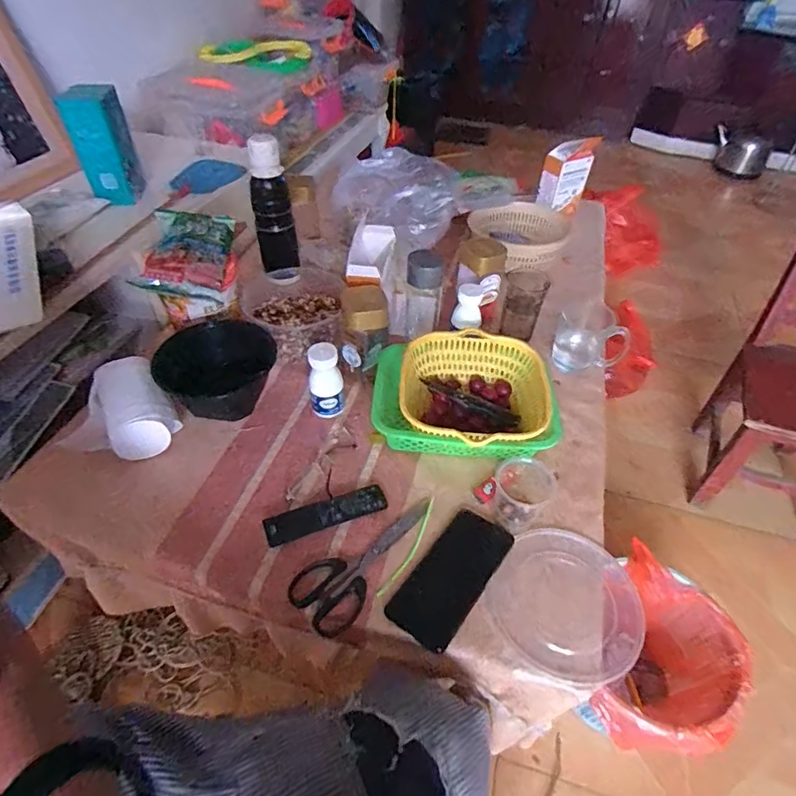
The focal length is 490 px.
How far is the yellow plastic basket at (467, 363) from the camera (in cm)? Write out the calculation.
Edge pixels: (399, 388), (551, 388)
True size: about 21.7 cm
Size in pixels = 551 - 399 = 152 px
Depth = focal length * true size / size in pixels = 490 * 21.7 / 152 = 70.0 cm
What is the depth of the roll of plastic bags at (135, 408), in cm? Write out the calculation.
Edge pixels: (106, 363), (159, 455)
True size: about 14.5 cm
Size in pixels = sqrt((159 - 106)^2 + (455 - 363)^2) = 106 px
Depth = focal length * true size / size in pixels = 490 * 14.5 / 106 = 67.0 cm
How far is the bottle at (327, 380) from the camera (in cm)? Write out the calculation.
Edge pixels: (323, 342), (327, 419)
True size: about 11.0 cm
Size in pixels = sqrt((327 - 323)^2 + (419 - 342)^2) = 77 px
Depth = focal length * true size / size in pixels = 490 * 11.0 / 77 = 70.0 cm
